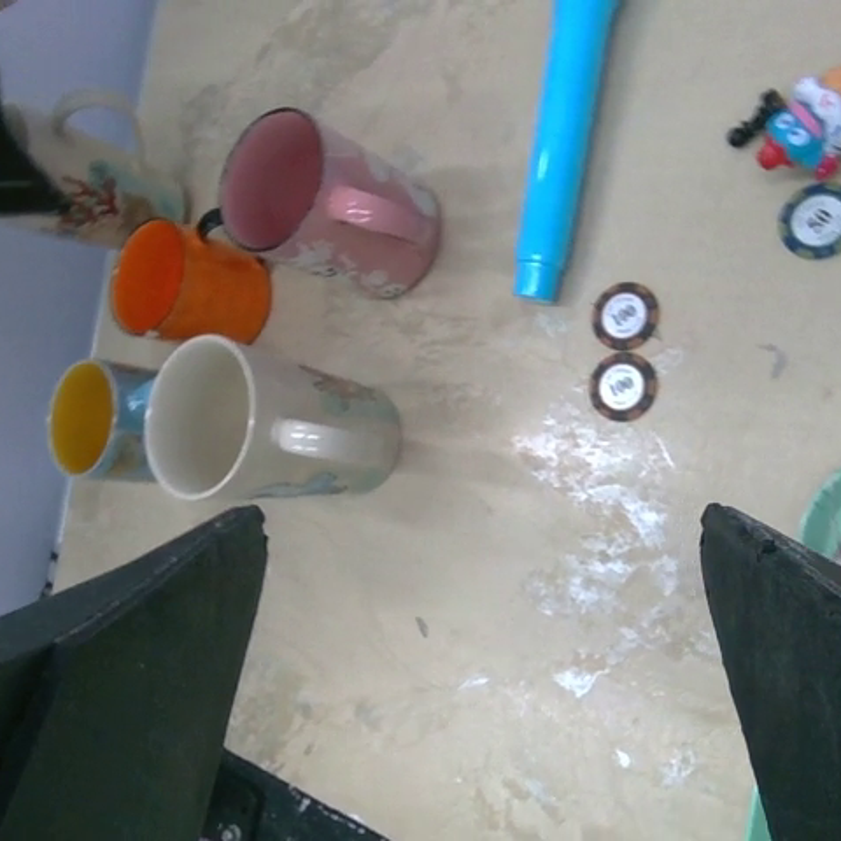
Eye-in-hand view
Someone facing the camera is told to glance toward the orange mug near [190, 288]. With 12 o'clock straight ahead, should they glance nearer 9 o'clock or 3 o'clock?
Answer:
3 o'clock.
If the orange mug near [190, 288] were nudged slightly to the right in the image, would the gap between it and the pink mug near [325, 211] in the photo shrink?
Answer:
Yes.
